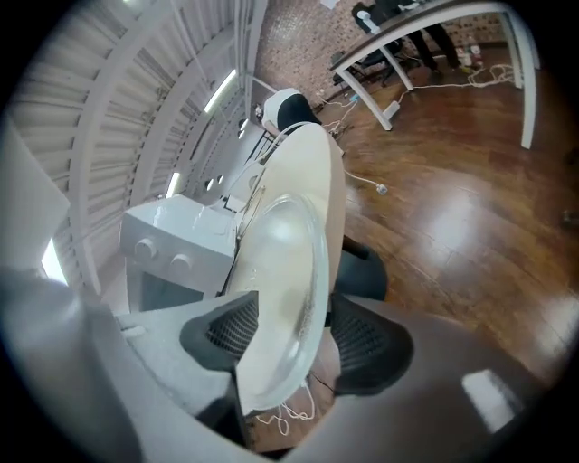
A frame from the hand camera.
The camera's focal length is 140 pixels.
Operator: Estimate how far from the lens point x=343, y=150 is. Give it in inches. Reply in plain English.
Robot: The camera sees point x=343, y=150 at a depth of 52.5 inches.
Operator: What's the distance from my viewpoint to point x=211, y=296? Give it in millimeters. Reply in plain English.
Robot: Relative to the camera, point x=211, y=296 sits at a depth of 290 millimeters.
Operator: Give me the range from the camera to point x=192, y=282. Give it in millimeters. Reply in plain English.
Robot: The distance between the lens and point x=192, y=282 is 256 millimeters.
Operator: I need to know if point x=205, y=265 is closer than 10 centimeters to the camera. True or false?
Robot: False.
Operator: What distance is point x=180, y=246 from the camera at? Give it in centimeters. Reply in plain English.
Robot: Point x=180, y=246 appears at a camera distance of 22.0 centimeters.
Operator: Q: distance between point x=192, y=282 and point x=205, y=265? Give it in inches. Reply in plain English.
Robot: The estimated distance from point x=205, y=265 to point x=192, y=282 is 2.4 inches.
